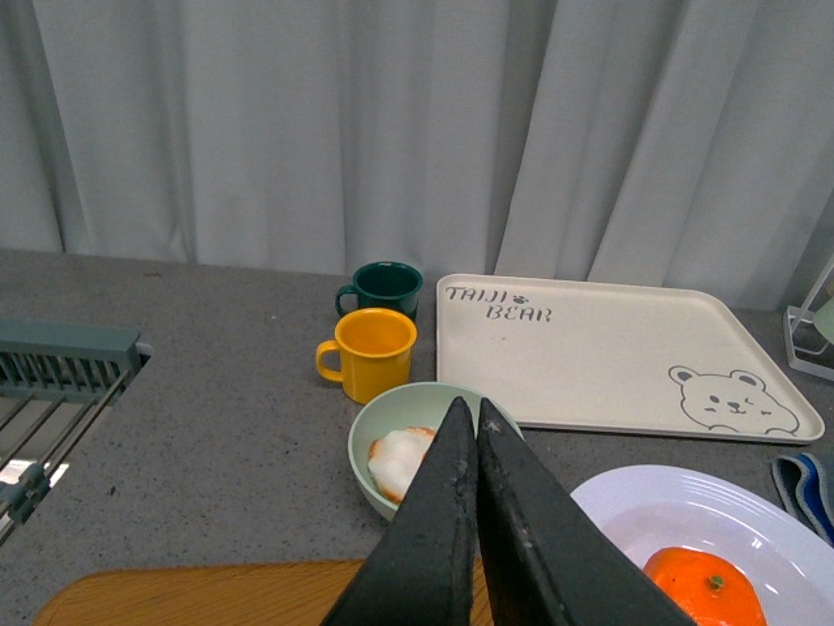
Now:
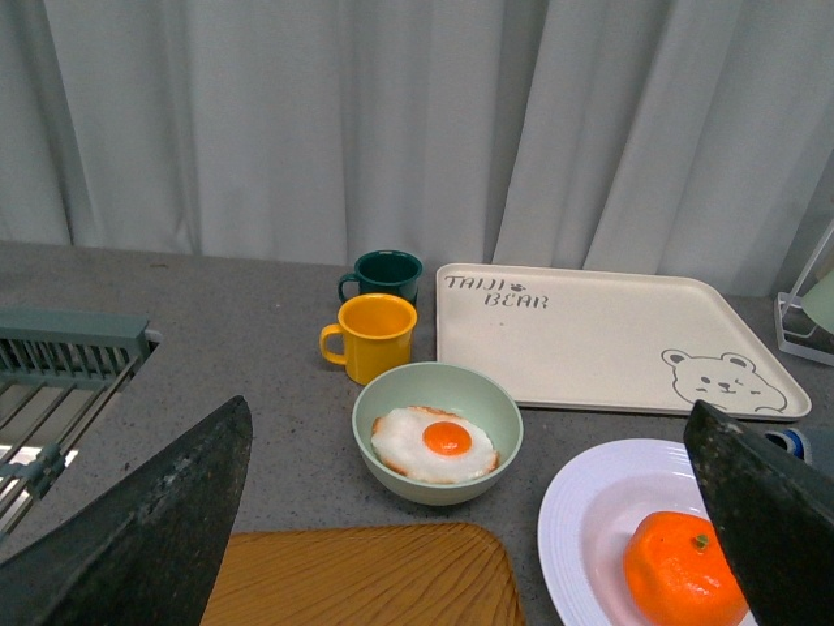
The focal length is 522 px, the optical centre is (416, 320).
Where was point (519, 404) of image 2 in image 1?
[521, 425]
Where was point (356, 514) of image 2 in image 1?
[351, 544]
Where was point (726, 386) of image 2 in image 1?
[736, 406]
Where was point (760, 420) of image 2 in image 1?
[771, 443]
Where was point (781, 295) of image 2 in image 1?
[791, 309]
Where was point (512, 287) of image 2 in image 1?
[515, 299]
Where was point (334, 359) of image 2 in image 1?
[330, 376]
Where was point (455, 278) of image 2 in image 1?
[456, 289]
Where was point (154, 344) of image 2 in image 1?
[145, 358]
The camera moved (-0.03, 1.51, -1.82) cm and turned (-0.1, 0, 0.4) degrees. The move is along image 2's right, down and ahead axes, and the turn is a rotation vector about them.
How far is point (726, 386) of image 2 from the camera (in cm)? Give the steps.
Match in image 1: (736, 406)
Lens distortion: small
Corrected for the turn = (736, 406) rotated by (0.1, 0, -0.4) degrees = (736, 403)
Parallax in y = 403 - 386 = 17 px
Pixels from centre = 403 - 320 = 83 px
Depth = (focal length × move down - pixels from centre × move ahead) / parallax = (522 × 1.51 - 83 × (-1.82)) / 17 = (788.22 - (-151.06)) / 17 = 939.28 / 17 = 55.3 cm
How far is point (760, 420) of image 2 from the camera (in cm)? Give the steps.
Match in image 1: (771, 443)
Lens distortion: small
Corrected for the turn = (771, 443) rotated by (0.1, 0, -0.4) degrees = (772, 440)
Parallax in y = 440 - 420 = 20 px
Pixels from centre = 440 - 320 = 120 px
Depth = (focal length × move down - pixels from centre × move ahead) / parallax = (522 × 1.51 - 120 × (-1.82)) / 20 = (788.22 - (-218.4)) / 20 = 1006.62 / 20 = 50.3 cm
